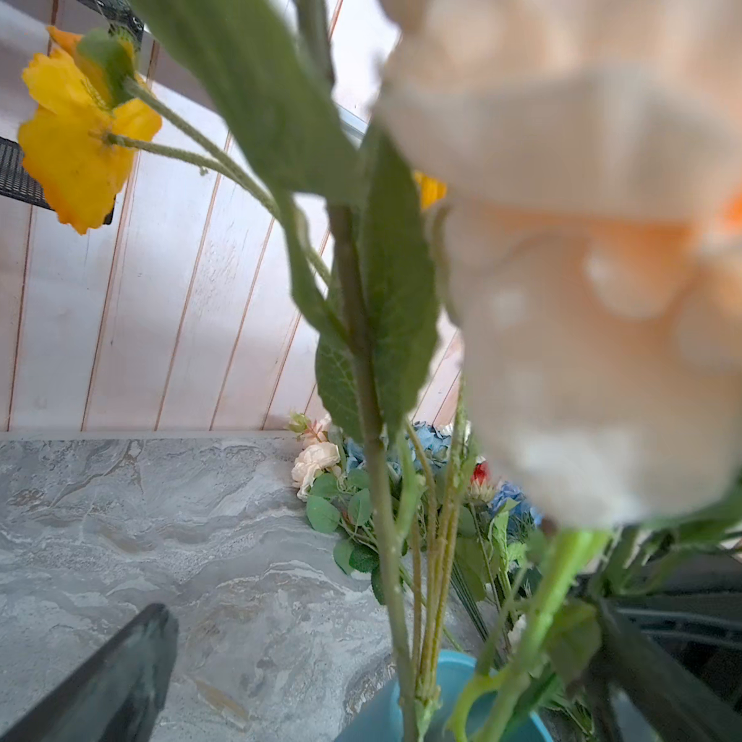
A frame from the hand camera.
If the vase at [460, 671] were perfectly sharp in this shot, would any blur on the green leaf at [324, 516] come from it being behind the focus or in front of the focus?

behind the focus

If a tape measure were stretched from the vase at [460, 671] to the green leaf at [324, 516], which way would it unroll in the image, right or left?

left

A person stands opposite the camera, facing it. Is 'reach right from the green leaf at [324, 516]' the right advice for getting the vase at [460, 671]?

no

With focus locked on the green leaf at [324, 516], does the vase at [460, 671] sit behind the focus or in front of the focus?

in front of the focus

